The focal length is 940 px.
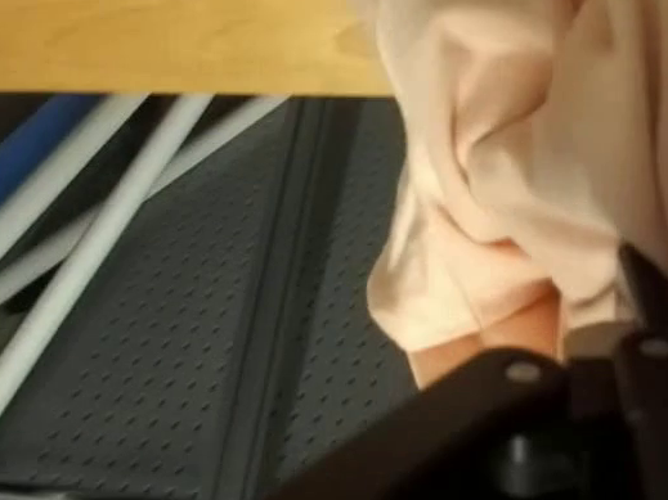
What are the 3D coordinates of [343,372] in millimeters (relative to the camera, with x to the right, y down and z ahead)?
(14, 141, 1128)

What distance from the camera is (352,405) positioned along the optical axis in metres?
1.098

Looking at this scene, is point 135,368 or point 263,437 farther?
point 135,368

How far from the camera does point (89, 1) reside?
0.508m

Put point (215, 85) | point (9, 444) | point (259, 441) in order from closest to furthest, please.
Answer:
1. point (215, 85)
2. point (259, 441)
3. point (9, 444)

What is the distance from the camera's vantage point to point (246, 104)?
1303 millimetres

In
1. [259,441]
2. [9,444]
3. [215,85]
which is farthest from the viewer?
[9,444]

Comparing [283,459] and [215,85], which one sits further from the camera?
[283,459]

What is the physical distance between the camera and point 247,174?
1279 millimetres

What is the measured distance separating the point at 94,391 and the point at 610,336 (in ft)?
3.420

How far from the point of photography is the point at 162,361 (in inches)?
44.43

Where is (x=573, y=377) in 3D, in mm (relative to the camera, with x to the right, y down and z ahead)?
(32, 17, 126)

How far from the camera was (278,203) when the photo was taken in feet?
3.885

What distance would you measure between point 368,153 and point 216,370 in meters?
0.422

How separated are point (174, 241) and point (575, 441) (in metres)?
1.146

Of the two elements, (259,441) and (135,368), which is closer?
(259,441)

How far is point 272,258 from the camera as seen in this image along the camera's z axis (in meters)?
1.138

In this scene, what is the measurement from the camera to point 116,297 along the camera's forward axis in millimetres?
1210

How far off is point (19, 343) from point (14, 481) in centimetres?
14.3

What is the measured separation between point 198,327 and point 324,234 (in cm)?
21.5

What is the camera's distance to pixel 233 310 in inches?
44.91

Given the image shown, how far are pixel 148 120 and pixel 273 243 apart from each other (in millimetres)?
225

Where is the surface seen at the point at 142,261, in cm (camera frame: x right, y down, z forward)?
(-22.9, 1.2, 123.5)
